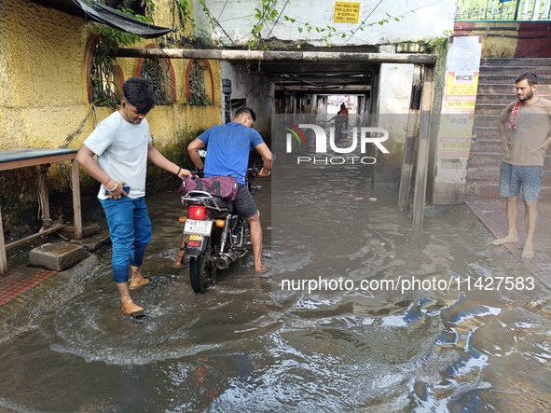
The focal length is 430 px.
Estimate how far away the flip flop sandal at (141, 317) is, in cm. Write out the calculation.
Edge pixels: (131, 319), (149, 315)
Physical size ~ 16.2 cm
Apparent size = sqrt((149 - 131)**2 + (319 - 315)**2) = 18 px
Distance from the camera = focal length * physical size / apparent size = 430 * 16.2 / 18 = 387.0 cm
